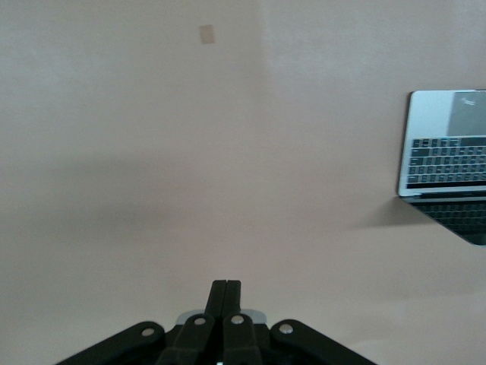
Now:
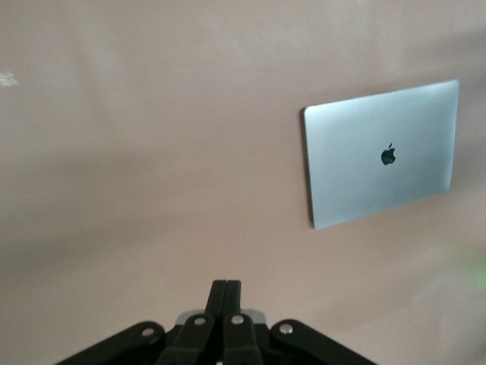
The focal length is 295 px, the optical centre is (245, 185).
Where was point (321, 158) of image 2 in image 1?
[419, 136]
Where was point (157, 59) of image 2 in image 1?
[311, 35]
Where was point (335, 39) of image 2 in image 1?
[454, 37]
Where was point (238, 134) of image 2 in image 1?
[355, 103]
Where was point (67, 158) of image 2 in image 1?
[232, 97]
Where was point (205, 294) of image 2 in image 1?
[299, 228]
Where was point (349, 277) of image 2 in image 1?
[420, 250]
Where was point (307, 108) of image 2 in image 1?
[415, 92]
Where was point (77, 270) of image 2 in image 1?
[216, 182]
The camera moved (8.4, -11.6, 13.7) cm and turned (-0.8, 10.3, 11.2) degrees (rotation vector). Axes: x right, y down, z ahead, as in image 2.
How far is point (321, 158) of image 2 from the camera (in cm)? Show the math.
Match in image 1: (419, 136)
Lens distortion: small
Without the rotation = (419, 136) rotated by (0.8, -10.3, -11.2) degrees = (343, 110)
Shift in y = 110 - 158 = -48 px
Pixels from centre = 110 - 185 = -75 px
Depth = (focal length * move down - pixels from centre * move ahead) / shift = (295 * (-11.6) - (-75) * 13.7) / (-48) = (-3422 - (-1027.5)) / (-48) = -2394.5 / (-48) = 49.9 cm
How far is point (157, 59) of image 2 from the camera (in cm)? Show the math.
Match in image 1: (311, 35)
Lens distortion: small
Without the rotation = (311, 35) rotated by (0.8, -10.3, -11.2) degrees = (227, 27)
Shift in x = 227 - 157 = 70 px
Pixels from centre = 227 - 245 = -18 px
Depth = (focal length * move right - pixels from centre * move ahead) / shift = (295 * 8.4 - (-18) * 13.7) / 70 = (2478 - (-246.6)) / 70 = 2724.6 / 70 = 38.9 cm
